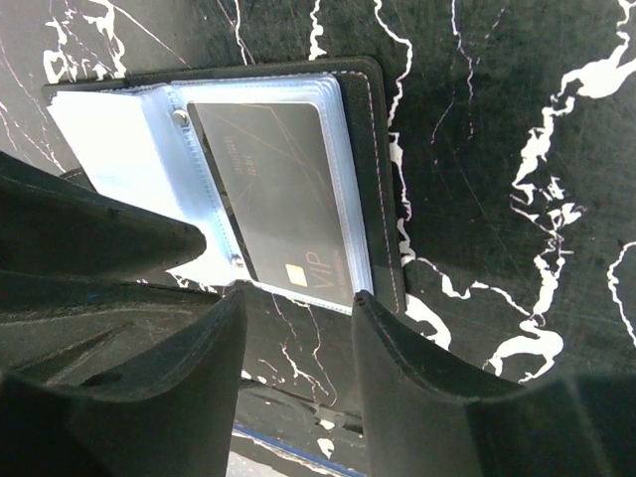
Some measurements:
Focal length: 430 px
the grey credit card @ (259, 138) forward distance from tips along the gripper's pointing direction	36 millimetres
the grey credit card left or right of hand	left
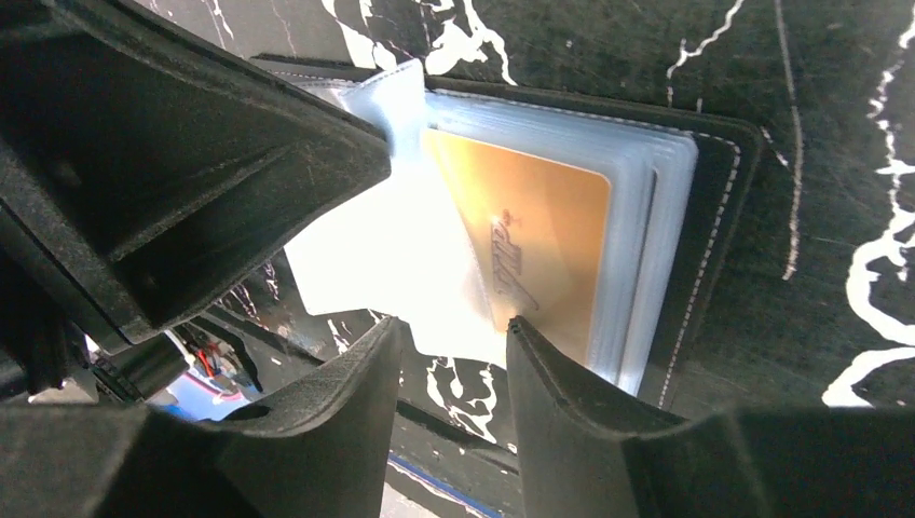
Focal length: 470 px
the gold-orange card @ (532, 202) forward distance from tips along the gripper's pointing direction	6 millimetres
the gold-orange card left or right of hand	right
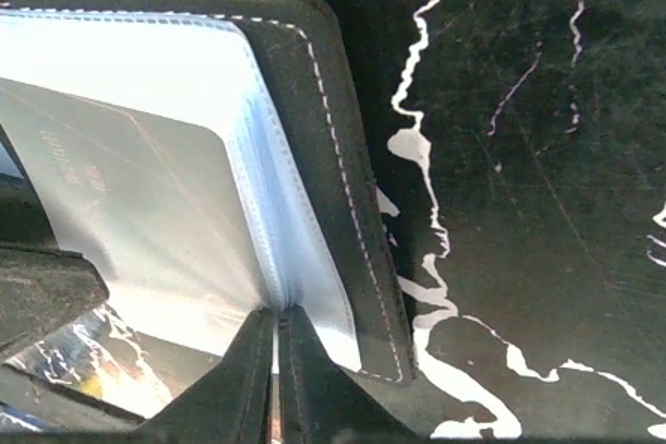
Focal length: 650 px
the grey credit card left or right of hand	left
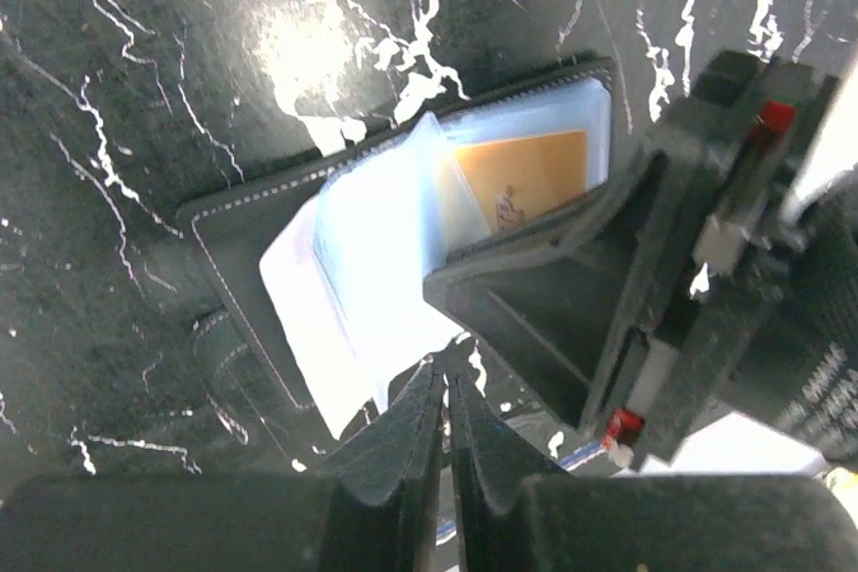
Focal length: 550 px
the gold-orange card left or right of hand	right
